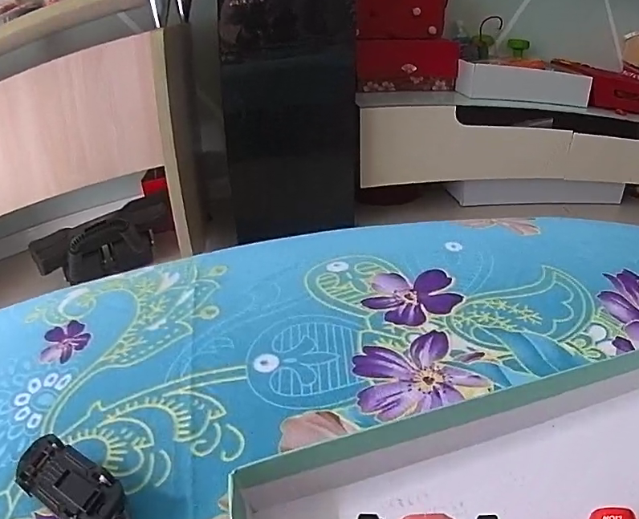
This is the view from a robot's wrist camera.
In the actual world, the point at (6, 283) is how far from the point at (157, 432)? Report lengths in centimetres. Round it.
144 cm
In the actual world, the point at (292, 38) is how far from the point at (499, 393)? Report lengths in centimetres. Round it.
107 cm
In the actual world, the point at (386, 3) is how far from the point at (100, 361)? Report lengths in centimetres. Round it.
131 cm
Ranking the point at (386, 3) and the point at (292, 38) by distance from the camera, which comes out farther?
the point at (386, 3)
The point at (499, 393) — depth? Report lengths in centimetres. Round it.
21 cm
Depth of the point at (6, 283) minus depth of the point at (100, 361)? Report lengths in centimetres. Round it.
106 cm
Along the viewing direction, how far away is the point at (157, 432)? Report lengths in centimetres. Round it.
25 cm
